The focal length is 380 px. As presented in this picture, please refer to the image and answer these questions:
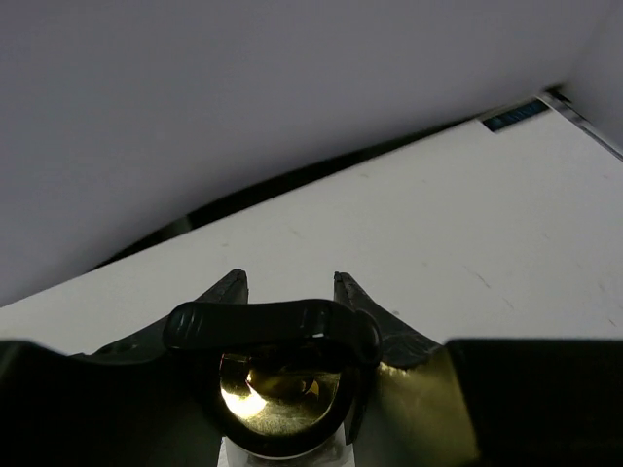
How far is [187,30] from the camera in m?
0.352

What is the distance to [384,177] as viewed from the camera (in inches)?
21.01

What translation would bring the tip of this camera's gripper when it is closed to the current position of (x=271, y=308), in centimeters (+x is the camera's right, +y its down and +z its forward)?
(-0.2, -0.2, -6.9)

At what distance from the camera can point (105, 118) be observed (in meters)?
0.386

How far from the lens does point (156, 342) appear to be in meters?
0.079

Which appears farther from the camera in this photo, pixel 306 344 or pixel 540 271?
pixel 540 271

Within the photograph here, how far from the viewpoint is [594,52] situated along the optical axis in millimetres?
564

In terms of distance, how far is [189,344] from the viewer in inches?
3.05

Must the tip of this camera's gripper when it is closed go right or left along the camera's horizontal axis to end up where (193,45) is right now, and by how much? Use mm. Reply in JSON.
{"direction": "left", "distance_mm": 101}

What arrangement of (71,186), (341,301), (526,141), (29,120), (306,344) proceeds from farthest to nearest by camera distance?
(526,141)
(71,186)
(29,120)
(341,301)
(306,344)

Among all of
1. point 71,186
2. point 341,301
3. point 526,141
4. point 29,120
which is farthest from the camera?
point 526,141

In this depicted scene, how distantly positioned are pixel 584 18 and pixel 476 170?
0.259 metres

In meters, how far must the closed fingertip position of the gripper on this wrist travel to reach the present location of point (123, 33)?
0.309

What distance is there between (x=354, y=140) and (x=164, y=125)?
0.880 ft

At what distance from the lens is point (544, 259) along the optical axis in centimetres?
44.9

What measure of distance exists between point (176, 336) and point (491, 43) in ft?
1.886

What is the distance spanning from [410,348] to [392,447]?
0.022m

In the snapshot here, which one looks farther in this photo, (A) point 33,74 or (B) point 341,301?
(A) point 33,74

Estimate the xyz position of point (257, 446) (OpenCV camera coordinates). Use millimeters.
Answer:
(-11, 50, 91)

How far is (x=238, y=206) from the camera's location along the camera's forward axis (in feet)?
1.796

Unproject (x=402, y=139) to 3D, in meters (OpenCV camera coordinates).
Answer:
(0.153, -0.152, 0.593)

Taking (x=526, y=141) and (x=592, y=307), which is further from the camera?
(x=526, y=141)

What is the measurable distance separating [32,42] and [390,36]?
0.357 metres

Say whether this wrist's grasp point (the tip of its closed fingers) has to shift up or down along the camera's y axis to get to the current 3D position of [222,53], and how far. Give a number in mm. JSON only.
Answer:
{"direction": "up", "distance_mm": 202}

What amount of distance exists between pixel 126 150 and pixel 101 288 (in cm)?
18.1

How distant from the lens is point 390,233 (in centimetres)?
48.6

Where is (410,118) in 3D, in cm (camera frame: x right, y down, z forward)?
(15.7, -17.6, 56.4)
